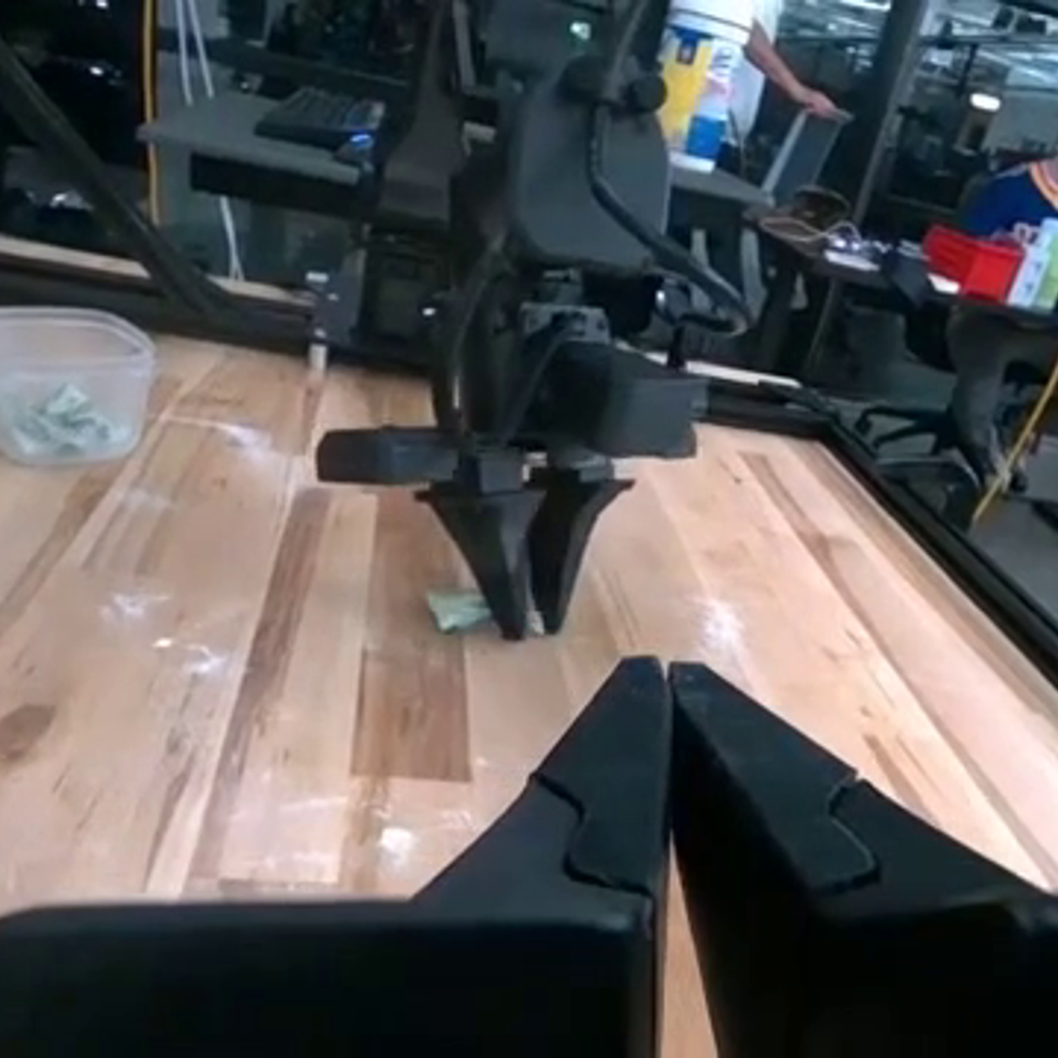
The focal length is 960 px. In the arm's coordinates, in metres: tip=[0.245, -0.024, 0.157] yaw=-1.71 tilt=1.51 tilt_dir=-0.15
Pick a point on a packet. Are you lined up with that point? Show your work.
Packet: at (459, 612)
Spot straight below the gripper: below the image
Offset right in the image ≈ -0.038 m
Offset up in the image ≈ 0.293 m
Image right, in the arm's axes = (cos(yaw), sin(yaw)) = (cos(-1.71), sin(-1.71)) = (-0.139, -0.990)
Image up, in the arm's axes = (-sin(yaw), cos(yaw)) = (0.990, -0.139)
Move = offset right × image right + offset up × image up = -0.038 × (-0.139, -0.990) + 0.293 × (0.990, -0.139) = (0.295, -0.003) m
New position = tip + move = (0.245, -0.024) + (0.295, -0.003) = (0.540, -0.027) m
Distance to move = √(0.295² + (-0.003)²) = 0.295 m
Lined up (within 0.02 m)? 0.295 ≥ 0.02, so no
